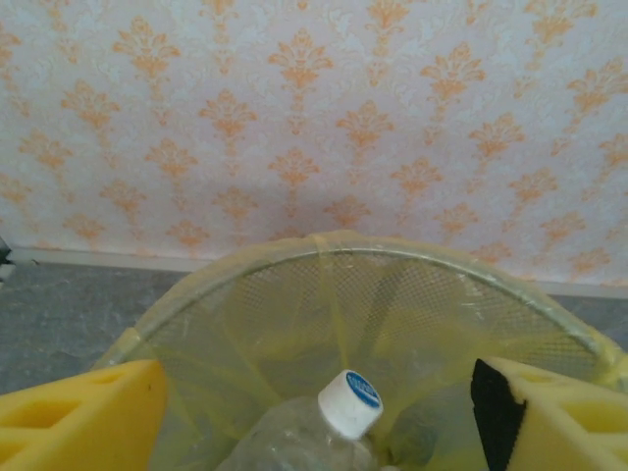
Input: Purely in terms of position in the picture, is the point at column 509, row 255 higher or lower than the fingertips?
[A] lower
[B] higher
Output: [B]
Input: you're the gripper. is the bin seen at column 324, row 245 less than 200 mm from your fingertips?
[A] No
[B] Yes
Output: [B]
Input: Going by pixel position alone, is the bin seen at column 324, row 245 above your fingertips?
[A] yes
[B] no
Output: [A]
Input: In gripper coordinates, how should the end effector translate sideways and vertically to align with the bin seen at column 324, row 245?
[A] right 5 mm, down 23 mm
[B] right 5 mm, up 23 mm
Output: [A]
